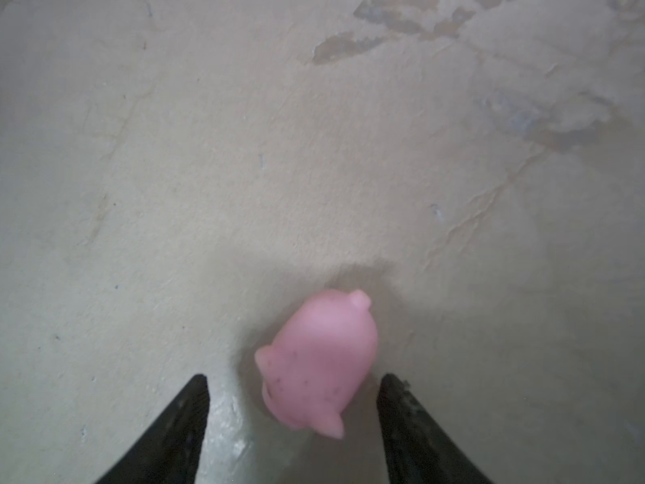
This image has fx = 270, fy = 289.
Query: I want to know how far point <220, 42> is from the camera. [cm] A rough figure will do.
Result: Approximately 14 cm.
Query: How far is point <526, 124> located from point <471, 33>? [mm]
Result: Approximately 45 mm.
